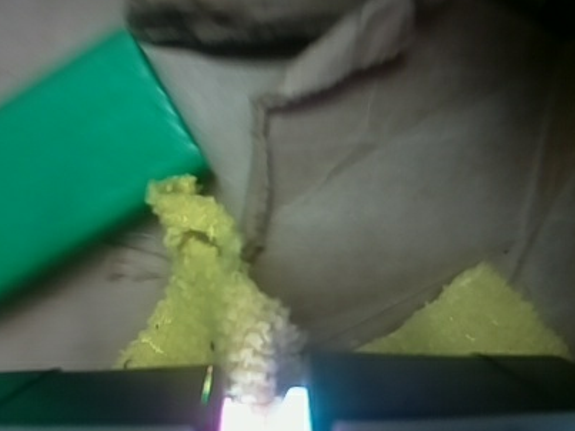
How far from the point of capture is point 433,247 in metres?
0.09

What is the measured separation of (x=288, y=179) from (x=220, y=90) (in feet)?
0.08

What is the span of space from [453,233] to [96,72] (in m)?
0.07

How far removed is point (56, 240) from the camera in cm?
7.9

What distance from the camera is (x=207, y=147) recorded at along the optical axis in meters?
0.10

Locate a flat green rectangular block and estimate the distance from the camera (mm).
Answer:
[29, 216], 78 mm

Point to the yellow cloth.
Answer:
(227, 296)

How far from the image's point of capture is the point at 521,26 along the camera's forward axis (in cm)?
8.6

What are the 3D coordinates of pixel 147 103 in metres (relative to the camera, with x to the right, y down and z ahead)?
(-0.024, -0.019, 0.080)

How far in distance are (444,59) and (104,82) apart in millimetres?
60

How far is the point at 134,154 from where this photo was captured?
0.263 feet

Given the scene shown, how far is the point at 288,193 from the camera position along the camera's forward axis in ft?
0.29

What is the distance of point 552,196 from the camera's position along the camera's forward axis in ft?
0.29

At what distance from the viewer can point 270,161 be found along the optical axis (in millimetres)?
86

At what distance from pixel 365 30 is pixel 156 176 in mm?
42

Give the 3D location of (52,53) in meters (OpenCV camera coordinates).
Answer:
(-0.048, -0.034, 0.093)
